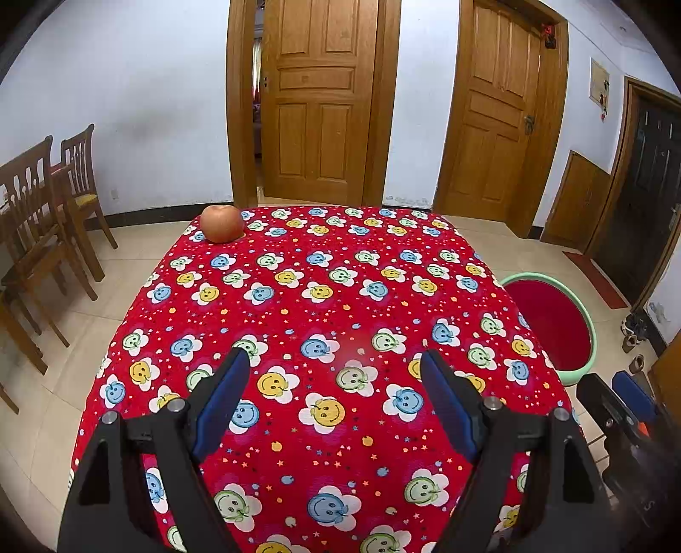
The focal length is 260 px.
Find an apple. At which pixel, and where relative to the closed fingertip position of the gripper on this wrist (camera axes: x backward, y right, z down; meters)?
(221, 223), offset (-0.253, -0.184, -0.127)

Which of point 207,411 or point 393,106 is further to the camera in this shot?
point 393,106

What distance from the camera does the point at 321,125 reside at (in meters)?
1.532

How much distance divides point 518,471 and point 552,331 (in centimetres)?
39.8

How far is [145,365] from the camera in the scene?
0.211 m

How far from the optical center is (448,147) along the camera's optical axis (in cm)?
137.5

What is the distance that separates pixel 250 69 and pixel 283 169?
2.624ft

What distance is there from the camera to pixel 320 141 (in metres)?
1.606

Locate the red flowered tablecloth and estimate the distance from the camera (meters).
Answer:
(323, 264), 0.371 meters

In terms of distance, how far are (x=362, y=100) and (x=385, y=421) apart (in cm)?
172.4

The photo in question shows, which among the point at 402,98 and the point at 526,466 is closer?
the point at 526,466

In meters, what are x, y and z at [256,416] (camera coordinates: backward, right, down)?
(-0.195, -0.069, 0.115)

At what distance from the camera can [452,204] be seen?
6.067 ft

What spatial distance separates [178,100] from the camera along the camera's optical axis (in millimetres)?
1087

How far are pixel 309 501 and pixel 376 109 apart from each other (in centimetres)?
167.1

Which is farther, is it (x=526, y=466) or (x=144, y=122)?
(x=144, y=122)

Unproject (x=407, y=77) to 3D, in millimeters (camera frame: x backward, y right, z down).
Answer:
(-1097, 393, -1145)

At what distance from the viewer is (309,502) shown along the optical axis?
0.461 feet

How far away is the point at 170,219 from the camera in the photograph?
63.96 inches
